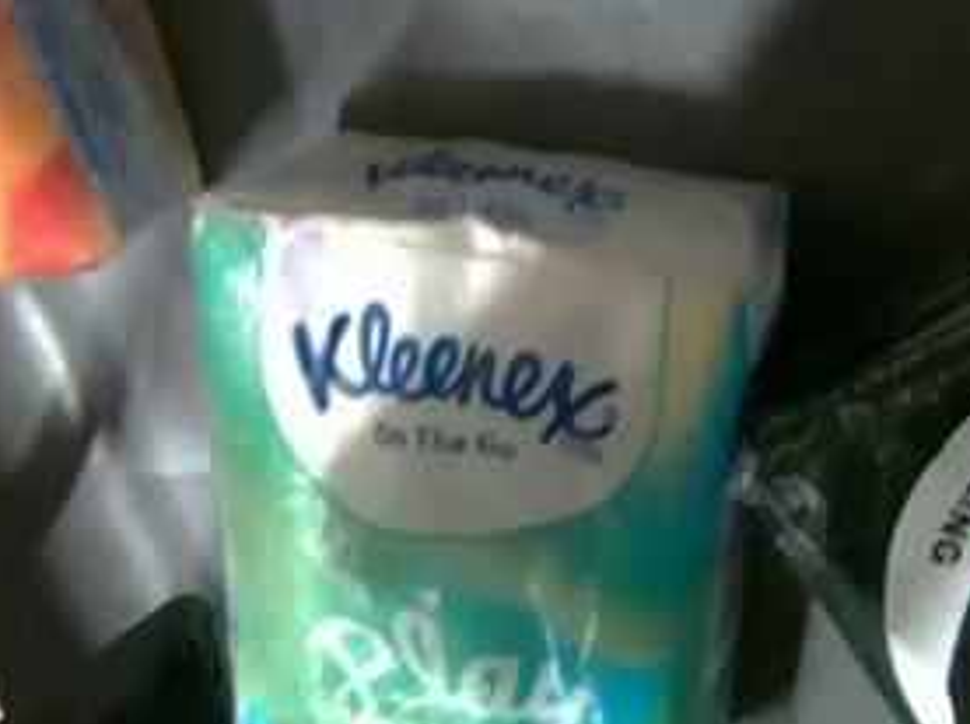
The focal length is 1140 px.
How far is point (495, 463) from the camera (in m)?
0.096
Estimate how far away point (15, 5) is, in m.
0.104
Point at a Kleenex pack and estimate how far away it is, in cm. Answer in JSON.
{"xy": [488, 456], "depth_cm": 9.6}
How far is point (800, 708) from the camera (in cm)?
13.6
